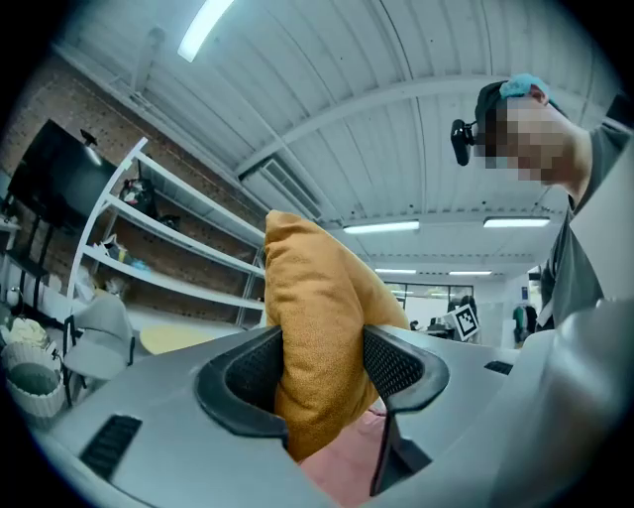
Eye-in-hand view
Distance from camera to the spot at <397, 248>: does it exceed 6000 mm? No
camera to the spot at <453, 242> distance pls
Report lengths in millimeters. 2641 mm
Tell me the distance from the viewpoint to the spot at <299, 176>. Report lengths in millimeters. 2066 mm
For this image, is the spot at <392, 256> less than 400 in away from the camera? Yes
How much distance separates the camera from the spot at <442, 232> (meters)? 2.457 m
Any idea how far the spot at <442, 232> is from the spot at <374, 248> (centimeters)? 173.1 cm
